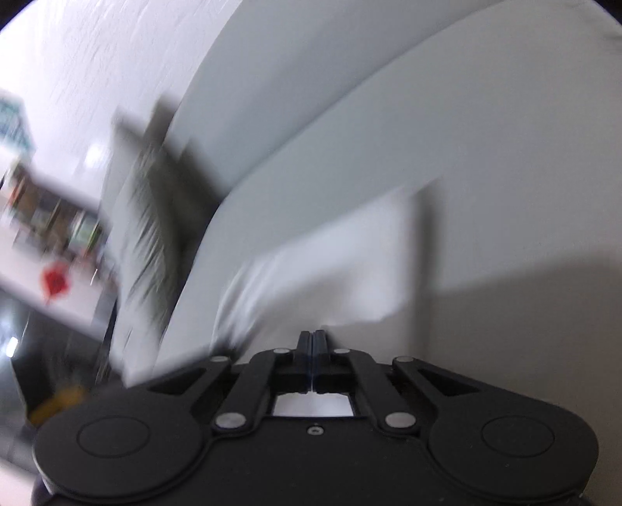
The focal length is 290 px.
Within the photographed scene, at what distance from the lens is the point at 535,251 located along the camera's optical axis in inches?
3.81

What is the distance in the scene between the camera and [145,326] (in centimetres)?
65.7

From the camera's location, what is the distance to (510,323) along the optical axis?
0.308 ft

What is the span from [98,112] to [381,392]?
44.16 inches

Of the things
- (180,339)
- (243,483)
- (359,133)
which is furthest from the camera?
(180,339)

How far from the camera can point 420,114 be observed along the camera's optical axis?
20.5 centimetres

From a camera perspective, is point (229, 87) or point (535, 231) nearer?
point (535, 231)

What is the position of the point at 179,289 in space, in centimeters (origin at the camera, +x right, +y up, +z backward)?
(-37.1, -4.6, -69.7)

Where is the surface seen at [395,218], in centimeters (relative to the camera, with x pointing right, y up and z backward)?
(4.7, 3.3, -17.6)

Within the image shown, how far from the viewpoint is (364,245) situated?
18.7 cm

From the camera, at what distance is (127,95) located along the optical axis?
0.603 metres

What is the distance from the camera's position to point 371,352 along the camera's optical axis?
0.144 meters

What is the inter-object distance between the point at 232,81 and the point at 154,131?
0.472m

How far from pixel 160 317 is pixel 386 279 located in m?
0.662

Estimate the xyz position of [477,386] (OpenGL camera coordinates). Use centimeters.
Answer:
(4.4, -3.2, -6.8)

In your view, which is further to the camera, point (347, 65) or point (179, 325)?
point (179, 325)

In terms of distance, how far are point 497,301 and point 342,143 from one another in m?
0.240

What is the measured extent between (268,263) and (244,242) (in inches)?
4.41

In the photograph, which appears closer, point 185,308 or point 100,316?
point 185,308

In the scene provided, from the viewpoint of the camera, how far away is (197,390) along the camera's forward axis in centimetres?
6.7

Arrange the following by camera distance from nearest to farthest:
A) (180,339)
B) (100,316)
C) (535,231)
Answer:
(535,231)
(180,339)
(100,316)

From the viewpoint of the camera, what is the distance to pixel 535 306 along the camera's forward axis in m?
0.088

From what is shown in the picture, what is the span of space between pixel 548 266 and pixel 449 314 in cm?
4.9
